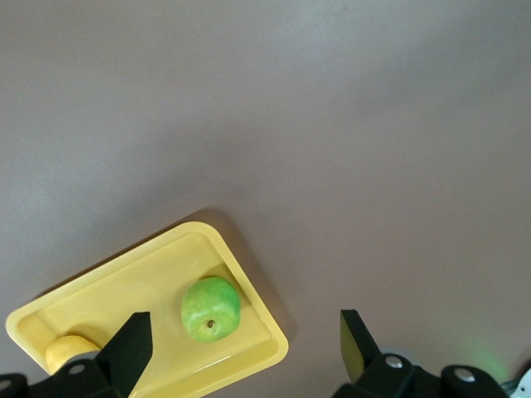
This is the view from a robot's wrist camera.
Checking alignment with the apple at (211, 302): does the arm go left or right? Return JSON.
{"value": "left"}
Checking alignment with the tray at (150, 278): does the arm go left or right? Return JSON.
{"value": "left"}
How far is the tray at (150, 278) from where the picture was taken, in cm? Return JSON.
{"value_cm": 45.2}
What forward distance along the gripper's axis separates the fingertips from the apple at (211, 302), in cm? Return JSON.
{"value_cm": 22.5}
